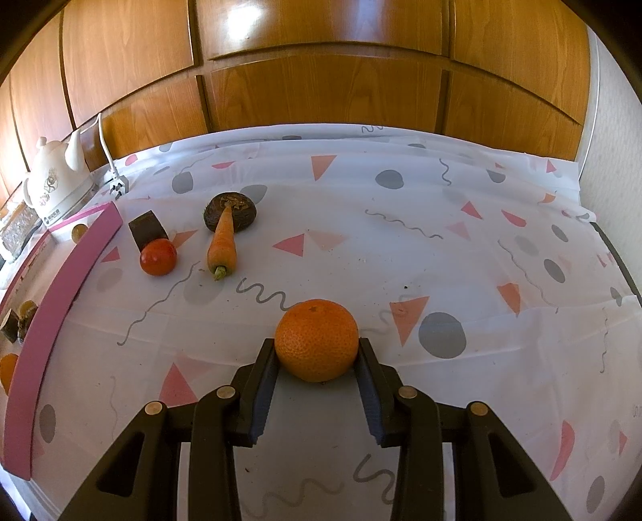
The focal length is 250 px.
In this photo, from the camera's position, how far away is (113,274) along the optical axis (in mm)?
165

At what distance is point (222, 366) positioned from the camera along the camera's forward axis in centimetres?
11.8

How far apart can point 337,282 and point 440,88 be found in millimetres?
370

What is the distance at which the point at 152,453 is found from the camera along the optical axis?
0.142ft

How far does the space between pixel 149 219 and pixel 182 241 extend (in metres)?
0.037

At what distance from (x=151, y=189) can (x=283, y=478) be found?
330 mm

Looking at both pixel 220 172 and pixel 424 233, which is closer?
pixel 424 233

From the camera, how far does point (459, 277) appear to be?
0.154 m

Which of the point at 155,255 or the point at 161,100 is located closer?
the point at 155,255

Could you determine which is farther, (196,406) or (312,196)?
(312,196)

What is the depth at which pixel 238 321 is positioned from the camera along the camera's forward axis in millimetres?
139

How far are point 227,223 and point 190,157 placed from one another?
25.9 centimetres

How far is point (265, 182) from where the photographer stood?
0.237 m

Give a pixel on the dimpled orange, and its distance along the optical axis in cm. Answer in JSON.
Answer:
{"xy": [317, 341], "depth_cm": 10.0}

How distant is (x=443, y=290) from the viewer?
0.147 meters

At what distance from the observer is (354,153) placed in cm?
23.0

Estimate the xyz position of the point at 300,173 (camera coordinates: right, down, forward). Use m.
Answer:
(-0.016, -0.109, 0.237)

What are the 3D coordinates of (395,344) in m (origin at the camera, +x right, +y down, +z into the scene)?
(0.043, 0.035, 0.124)
